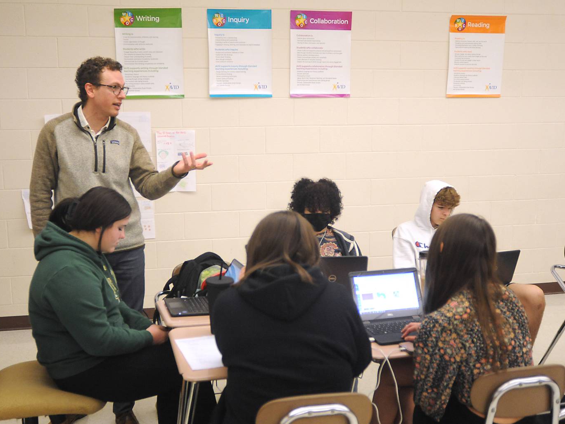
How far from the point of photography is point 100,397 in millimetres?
1989

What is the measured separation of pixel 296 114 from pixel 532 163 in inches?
79.9

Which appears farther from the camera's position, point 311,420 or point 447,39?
point 447,39

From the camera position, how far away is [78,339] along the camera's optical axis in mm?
1864

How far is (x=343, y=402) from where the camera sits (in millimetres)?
1464

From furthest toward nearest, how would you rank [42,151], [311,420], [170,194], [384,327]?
[170,194]
[42,151]
[384,327]
[311,420]

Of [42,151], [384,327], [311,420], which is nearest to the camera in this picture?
[311,420]

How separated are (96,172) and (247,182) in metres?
1.57

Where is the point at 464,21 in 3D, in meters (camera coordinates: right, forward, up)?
(1.38, 4.10, 1.44)

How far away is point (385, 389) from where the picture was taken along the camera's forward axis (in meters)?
2.17

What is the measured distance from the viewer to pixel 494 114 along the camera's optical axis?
169 inches

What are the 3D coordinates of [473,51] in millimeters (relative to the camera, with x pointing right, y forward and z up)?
(1464, 4152, 1233)

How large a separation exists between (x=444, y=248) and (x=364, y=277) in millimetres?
474

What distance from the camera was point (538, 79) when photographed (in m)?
4.33

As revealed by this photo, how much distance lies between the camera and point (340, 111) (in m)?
4.04

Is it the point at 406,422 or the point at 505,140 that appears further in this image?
the point at 505,140

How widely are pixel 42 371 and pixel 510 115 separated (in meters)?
3.81

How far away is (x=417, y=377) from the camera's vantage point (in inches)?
68.5

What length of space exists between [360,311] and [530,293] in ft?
3.32

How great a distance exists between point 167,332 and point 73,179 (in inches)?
35.4

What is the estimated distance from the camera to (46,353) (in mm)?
1932

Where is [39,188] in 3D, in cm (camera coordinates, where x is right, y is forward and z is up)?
(-114, 256, 11)
